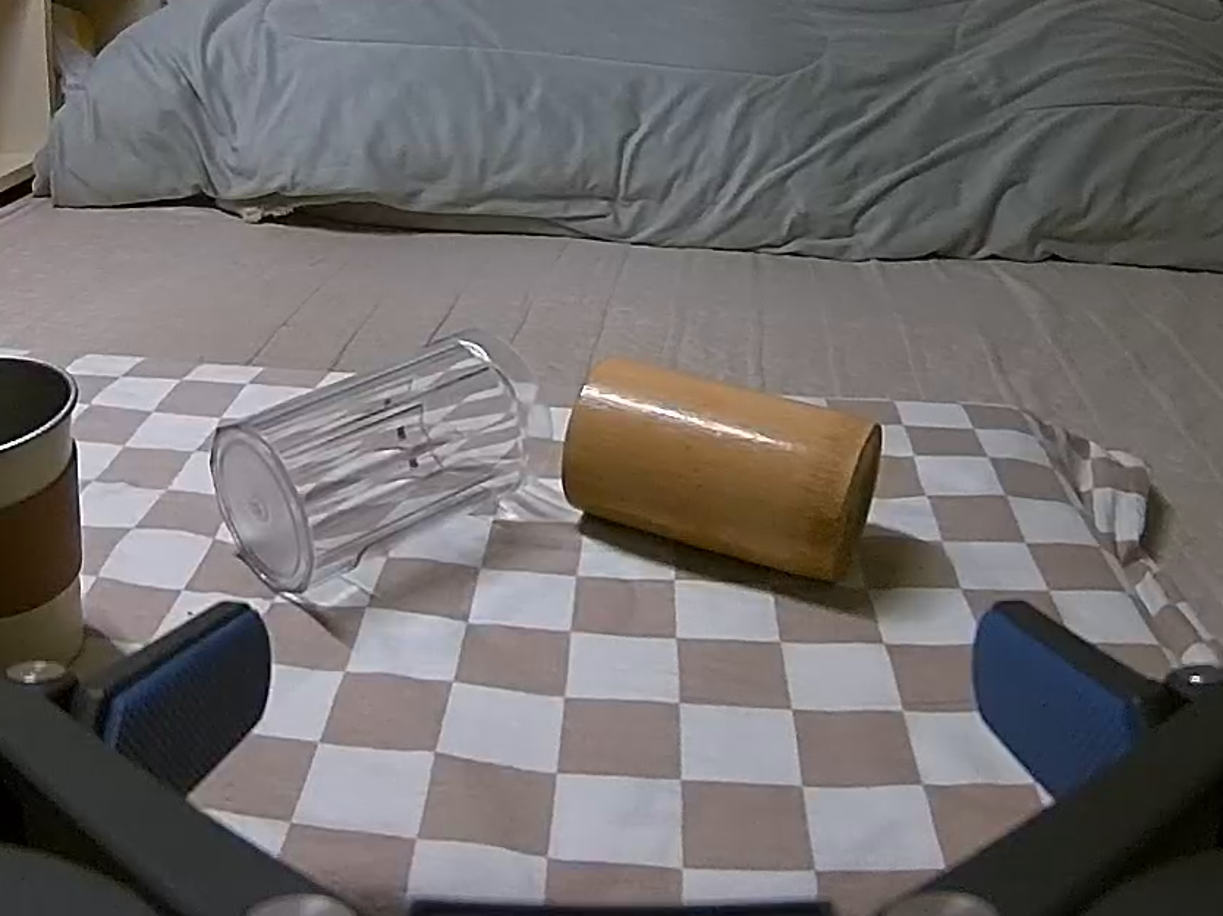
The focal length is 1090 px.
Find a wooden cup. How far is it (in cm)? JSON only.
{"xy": [684, 458], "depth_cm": 43.1}
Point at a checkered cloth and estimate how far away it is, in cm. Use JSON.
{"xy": [530, 702], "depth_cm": 36.2}
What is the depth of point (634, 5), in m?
1.200
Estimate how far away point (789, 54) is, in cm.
117.9
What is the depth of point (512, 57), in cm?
114.3
